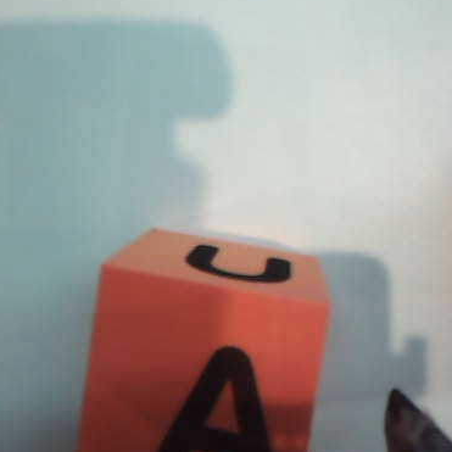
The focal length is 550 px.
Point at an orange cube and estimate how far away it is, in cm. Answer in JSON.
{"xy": [206, 351], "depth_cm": 12.2}
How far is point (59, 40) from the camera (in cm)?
17.3
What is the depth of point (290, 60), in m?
0.17
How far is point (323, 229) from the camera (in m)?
0.17
